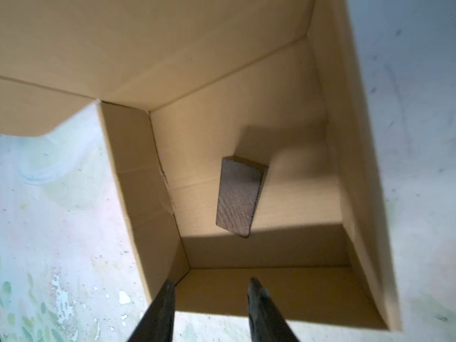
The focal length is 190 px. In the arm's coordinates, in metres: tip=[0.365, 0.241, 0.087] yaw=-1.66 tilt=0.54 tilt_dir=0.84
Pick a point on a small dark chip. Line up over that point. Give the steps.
Small dark chip: at (241, 195)
Going straight down, the gripper lands at: (244, 230)
Offset right in the image: about -0.003 m
Offset up in the image: about 0.027 m
Image right, in the arm's axes = (cos(yaw), sin(yaw)) = (cos(-1.66), sin(-1.66)) = (-0.089, -0.996)
Image up, in the arm's axes = (-sin(yaw), cos(yaw)) = (0.996, -0.089)
Move = offset right * image right + offset up * image up = -0.003 * (-0.089, -0.996) + 0.027 * (0.996, -0.089) = (0.027, 0.001) m
Target = tip + move = (0.365, 0.241) + (0.027, 0.001) = (0.392, 0.242) m
Distance to move = sqrt(0.027^2 + 0.001^2) = 0.027 m
Already lined up (within 0.02 m)? 0.027 >= 0.02, so no
